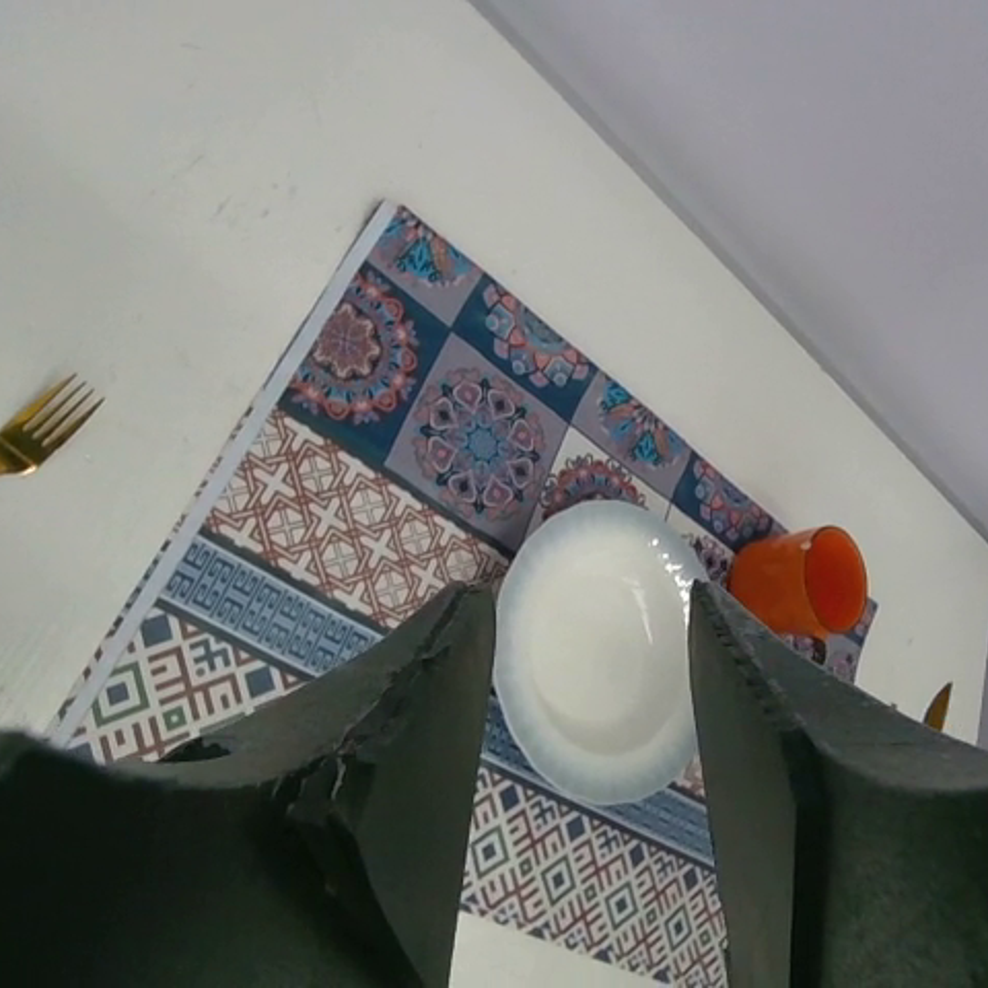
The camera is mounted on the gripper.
Please estimate the fingertips' distance from the plate at column 593, row 688. I need it in centimetres.

44.9 cm

Are the gripper fingertips closer than 58 cm to the green-handled gold fork at column 40, row 427? True or false?

True

